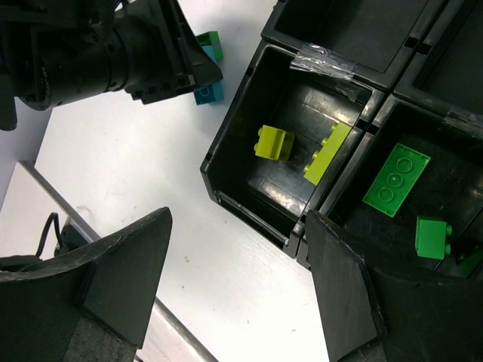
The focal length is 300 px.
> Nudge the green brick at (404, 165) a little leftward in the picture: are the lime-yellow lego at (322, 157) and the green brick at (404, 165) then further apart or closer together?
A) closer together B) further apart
A) closer together
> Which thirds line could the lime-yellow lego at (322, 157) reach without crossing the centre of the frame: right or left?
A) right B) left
A) right
